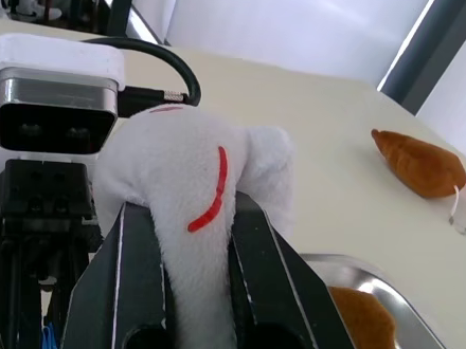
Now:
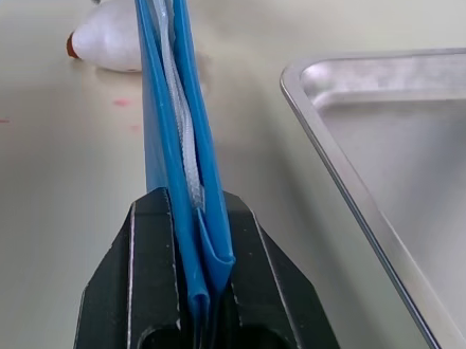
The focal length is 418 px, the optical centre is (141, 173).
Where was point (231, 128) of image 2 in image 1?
hidden
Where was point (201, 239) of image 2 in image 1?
on the gripper
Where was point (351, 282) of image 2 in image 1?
out of view
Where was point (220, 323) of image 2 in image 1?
on the gripper
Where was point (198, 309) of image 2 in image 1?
on the gripper
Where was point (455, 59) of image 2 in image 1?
hidden
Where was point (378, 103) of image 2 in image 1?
hidden
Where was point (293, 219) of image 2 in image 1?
out of view
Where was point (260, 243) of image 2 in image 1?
on the gripper
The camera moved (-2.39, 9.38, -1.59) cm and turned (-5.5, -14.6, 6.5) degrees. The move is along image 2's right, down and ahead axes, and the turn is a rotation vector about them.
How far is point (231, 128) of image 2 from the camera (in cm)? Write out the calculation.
In image 1: hidden, so can't triangulate
Estimated depth: about 26.1 cm
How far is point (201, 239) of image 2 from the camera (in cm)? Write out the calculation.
In image 1: it moves with the camera, so can't triangulate
Estimated depth: about 6.8 cm
